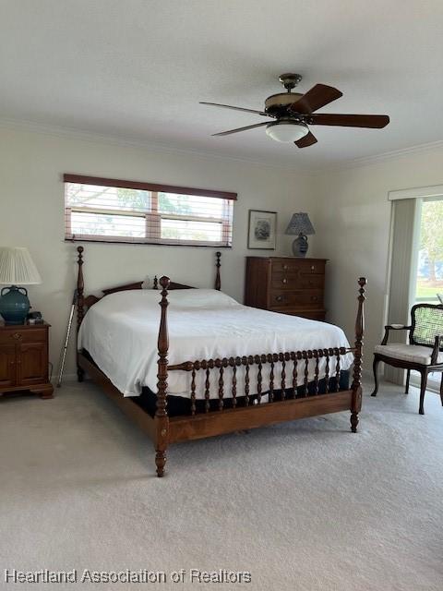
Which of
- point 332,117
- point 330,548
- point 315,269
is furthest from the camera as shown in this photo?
point 315,269

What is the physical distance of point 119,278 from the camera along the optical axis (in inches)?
185

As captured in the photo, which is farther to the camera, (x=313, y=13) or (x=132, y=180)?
(x=132, y=180)

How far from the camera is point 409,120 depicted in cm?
366

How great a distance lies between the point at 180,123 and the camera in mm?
3945

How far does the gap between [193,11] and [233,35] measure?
29 centimetres

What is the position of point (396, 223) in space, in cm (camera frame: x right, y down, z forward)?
(190, -78, 484)

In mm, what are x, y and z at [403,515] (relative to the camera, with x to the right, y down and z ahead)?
(954, 1153, 2330)

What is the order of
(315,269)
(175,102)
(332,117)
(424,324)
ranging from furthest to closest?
(315,269), (424,324), (175,102), (332,117)

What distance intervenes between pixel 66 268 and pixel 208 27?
2.85 meters

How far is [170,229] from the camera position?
4.98 metres

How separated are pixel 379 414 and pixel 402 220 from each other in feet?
7.00

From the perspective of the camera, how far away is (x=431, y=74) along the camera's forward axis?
2744mm

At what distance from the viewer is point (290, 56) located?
2.57 metres

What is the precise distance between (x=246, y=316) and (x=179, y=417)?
4.70 feet

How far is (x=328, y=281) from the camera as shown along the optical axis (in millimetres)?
5832

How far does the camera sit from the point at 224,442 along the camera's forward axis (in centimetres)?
314

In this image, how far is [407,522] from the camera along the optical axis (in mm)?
2270

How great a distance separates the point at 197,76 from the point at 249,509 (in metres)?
2.63

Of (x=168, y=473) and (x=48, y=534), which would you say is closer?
(x=48, y=534)

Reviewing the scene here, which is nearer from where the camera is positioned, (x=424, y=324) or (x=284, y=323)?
(x=284, y=323)

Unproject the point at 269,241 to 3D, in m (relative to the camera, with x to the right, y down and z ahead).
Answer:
(0.61, -0.68, 5.64)

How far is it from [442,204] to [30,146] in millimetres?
4187
